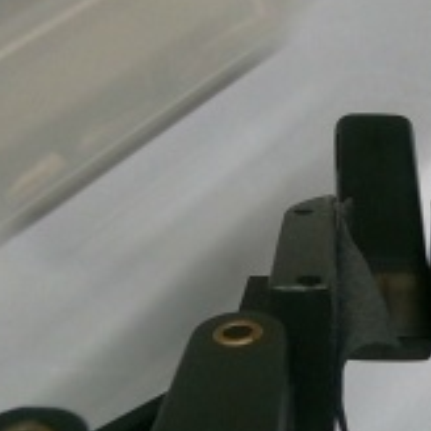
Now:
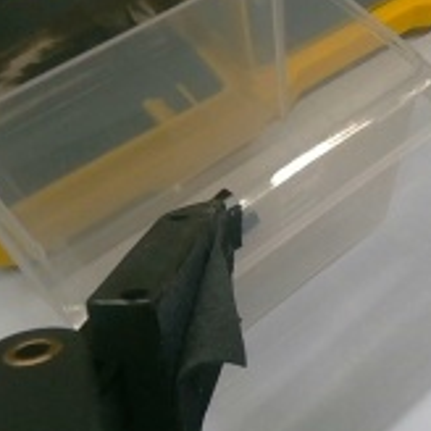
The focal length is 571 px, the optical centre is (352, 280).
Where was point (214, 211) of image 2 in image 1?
on the gripper
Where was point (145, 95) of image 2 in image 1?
out of view
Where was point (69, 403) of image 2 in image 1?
on the gripper
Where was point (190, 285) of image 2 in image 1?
on the gripper
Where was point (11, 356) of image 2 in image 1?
on the gripper
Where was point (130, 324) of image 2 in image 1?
on the gripper
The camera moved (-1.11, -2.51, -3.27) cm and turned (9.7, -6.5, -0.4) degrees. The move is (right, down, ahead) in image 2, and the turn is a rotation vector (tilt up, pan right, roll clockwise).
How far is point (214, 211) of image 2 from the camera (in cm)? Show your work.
In image 1: it moves with the camera, so can't triangulate
Depth ≈ 11.0 cm
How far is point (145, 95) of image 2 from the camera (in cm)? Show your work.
In image 1: out of view, so can't triangulate
Depth ≈ 18.7 cm
